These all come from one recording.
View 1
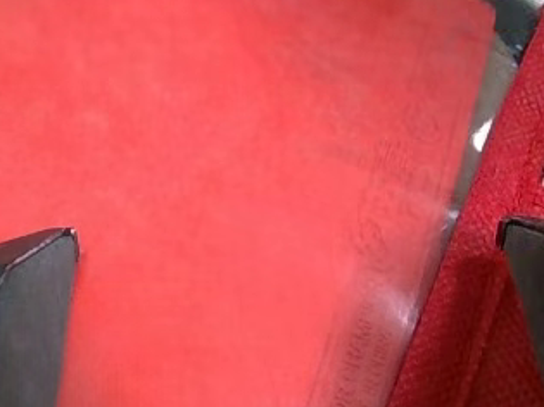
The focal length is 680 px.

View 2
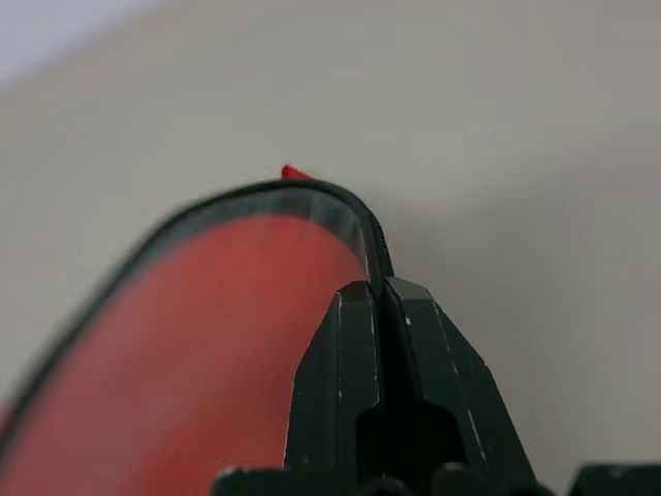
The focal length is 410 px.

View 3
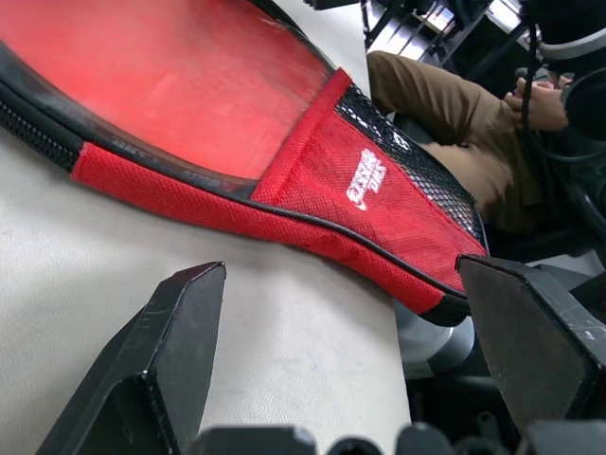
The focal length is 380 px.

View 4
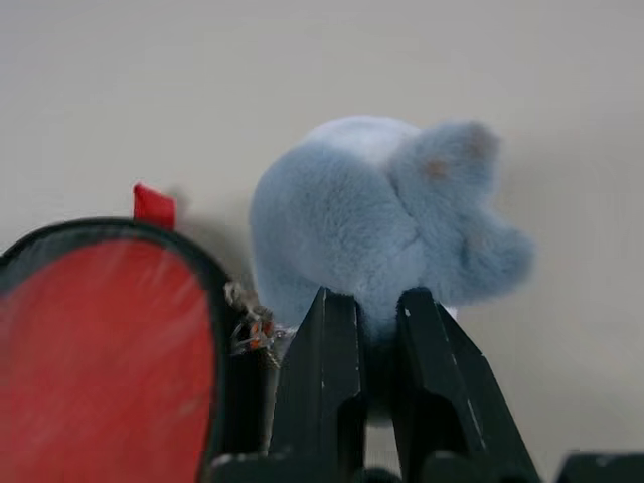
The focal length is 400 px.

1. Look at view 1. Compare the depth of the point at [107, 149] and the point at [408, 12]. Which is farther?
the point at [408, 12]
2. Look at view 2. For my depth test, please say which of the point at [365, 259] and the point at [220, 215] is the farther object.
the point at [220, 215]
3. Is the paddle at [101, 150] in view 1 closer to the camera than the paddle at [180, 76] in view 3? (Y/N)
Y
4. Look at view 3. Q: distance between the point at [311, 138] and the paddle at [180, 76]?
roughly 2.6 in
